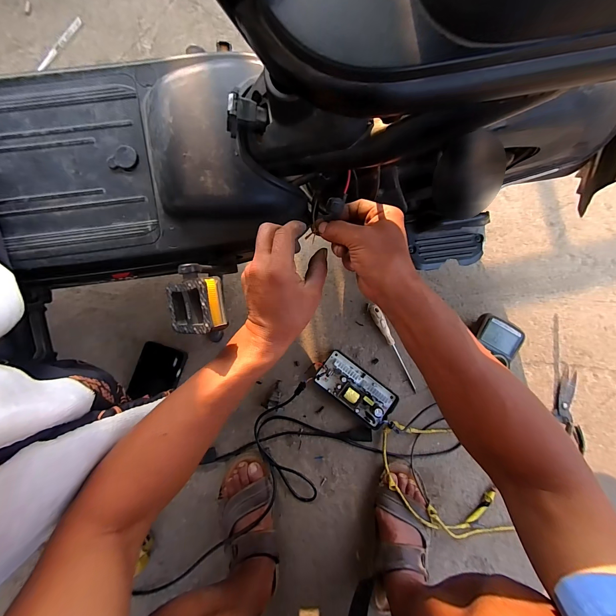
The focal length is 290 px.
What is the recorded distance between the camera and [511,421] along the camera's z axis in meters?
0.286

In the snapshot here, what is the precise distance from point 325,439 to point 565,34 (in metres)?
0.625

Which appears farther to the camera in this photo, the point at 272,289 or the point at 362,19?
the point at 272,289

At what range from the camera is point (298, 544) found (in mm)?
572

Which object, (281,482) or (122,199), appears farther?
(281,482)

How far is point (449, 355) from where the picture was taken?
301mm

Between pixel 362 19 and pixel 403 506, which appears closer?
pixel 362 19

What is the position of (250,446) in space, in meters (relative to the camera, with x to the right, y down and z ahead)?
(-0.120, 0.286, 0.599)

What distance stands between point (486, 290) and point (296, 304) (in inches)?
21.16

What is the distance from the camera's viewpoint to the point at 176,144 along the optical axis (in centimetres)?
32.0

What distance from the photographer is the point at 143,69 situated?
0.352 meters

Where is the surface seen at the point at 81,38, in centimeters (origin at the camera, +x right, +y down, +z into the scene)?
(-57.7, -68.6, 73.7)

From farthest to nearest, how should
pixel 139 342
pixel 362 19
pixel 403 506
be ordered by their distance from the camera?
1. pixel 139 342
2. pixel 403 506
3. pixel 362 19

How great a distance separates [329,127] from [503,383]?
0.296 metres

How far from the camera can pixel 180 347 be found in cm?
62.4

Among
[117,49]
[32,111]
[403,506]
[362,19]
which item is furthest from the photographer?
[117,49]

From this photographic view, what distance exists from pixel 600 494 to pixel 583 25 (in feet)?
1.167

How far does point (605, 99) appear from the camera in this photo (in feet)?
0.973

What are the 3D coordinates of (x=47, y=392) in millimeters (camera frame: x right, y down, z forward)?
(-242, 79, 268)

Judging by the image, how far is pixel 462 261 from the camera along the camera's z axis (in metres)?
0.485

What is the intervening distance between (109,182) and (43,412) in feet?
0.904

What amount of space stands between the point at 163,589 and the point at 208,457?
0.250m

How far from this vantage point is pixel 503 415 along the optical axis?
0.944 feet
